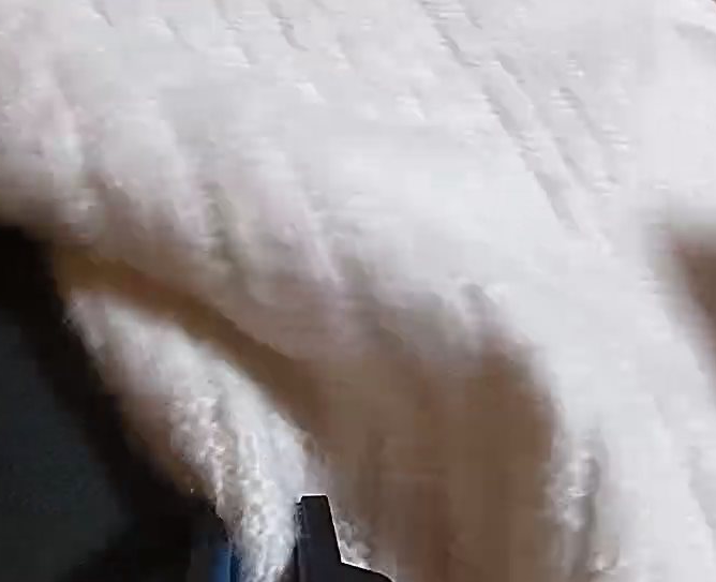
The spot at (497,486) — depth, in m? 0.117 meters
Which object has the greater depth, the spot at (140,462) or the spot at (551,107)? The spot at (551,107)
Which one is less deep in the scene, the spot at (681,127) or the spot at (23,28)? The spot at (23,28)
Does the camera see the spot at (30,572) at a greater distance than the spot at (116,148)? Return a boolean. False
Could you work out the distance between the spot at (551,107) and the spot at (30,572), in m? 0.194 meters
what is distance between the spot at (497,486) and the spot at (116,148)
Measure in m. 0.099 meters
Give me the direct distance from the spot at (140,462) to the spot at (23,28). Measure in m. 0.111 meters
